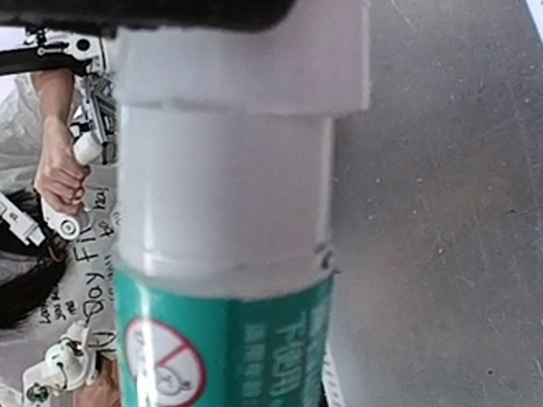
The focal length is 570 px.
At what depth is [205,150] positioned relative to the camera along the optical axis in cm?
4.6

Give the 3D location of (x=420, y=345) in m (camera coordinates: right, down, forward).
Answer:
(0.096, 0.090, 0.349)

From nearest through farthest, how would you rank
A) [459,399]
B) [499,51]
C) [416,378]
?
[499,51] → [459,399] → [416,378]

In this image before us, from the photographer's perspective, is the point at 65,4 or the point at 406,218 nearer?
the point at 65,4

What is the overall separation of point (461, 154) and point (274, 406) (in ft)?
0.780

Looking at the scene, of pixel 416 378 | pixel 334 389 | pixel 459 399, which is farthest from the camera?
pixel 334 389

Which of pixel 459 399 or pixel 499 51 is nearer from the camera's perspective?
pixel 499 51

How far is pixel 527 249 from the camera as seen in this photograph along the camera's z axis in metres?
0.239

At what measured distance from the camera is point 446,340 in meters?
0.318

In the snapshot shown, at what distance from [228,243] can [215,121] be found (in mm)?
10

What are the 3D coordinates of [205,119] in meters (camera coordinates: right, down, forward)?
(-0.005, -0.007, 0.046)

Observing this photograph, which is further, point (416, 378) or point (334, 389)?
point (334, 389)

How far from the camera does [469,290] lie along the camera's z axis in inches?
11.34

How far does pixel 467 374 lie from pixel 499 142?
14.0 cm

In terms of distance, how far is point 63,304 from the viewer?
88.1 centimetres

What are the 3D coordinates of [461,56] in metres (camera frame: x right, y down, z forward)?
(0.088, -0.067, 0.246)

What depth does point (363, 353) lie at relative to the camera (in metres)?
0.435

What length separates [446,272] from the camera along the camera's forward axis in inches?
12.00

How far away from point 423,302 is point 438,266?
1.31 inches

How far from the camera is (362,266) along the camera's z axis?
1.317 feet

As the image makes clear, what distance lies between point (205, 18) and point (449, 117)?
0.249m

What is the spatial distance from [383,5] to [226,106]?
274mm

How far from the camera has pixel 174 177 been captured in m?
0.048
